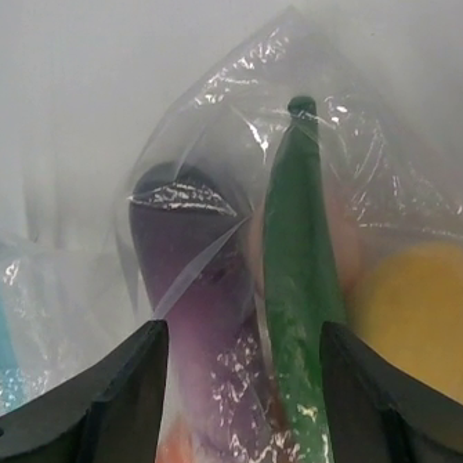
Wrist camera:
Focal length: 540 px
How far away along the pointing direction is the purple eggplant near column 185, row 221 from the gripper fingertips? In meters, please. 0.060m along the approach axis.
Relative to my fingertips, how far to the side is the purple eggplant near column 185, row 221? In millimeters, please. Roughly 21mm left.
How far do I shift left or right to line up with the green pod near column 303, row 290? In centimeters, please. Looks like 2.0cm right.
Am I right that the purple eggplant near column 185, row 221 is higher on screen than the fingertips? Yes.
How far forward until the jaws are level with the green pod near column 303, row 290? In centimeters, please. About 2.9cm.
